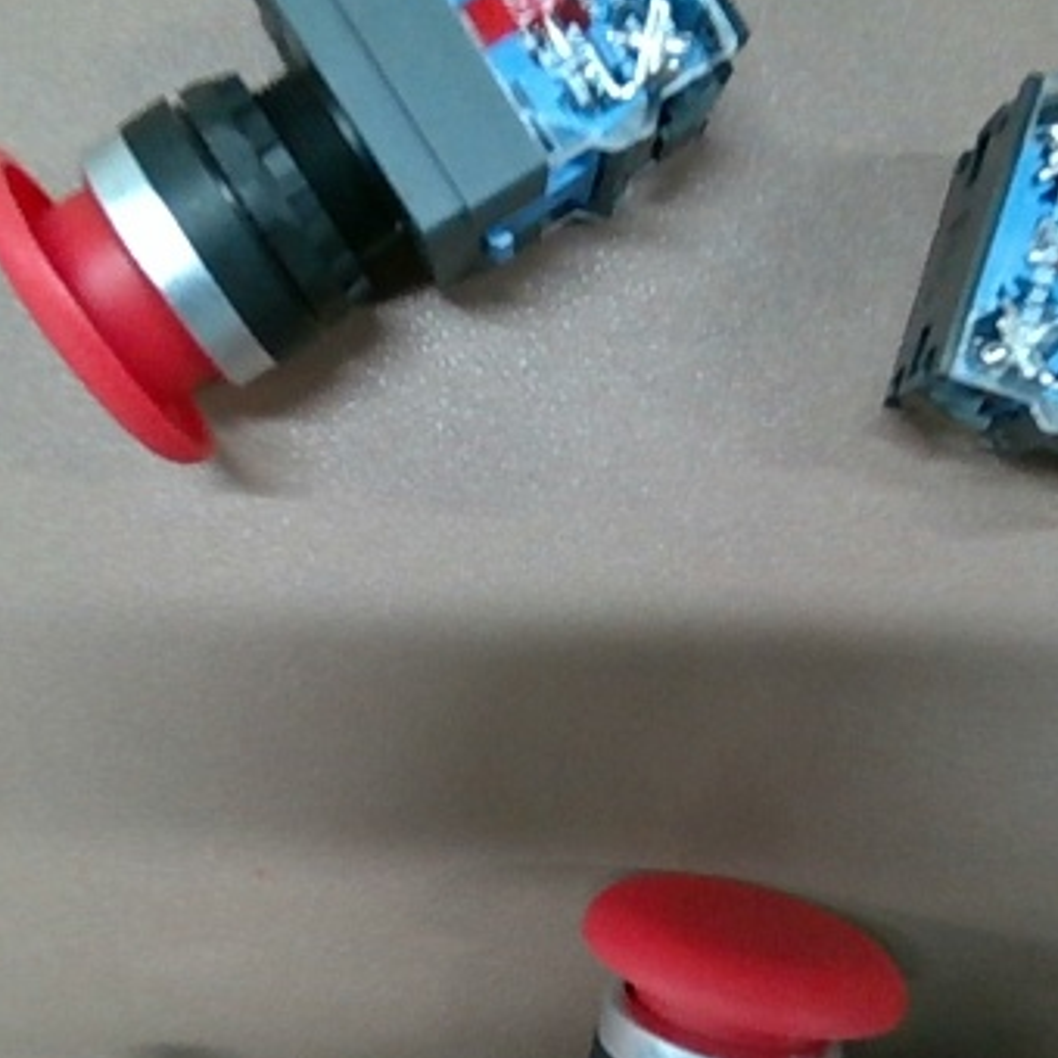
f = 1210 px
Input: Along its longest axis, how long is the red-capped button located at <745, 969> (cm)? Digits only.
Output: 3.8
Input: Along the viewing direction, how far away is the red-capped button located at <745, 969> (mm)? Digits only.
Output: 136
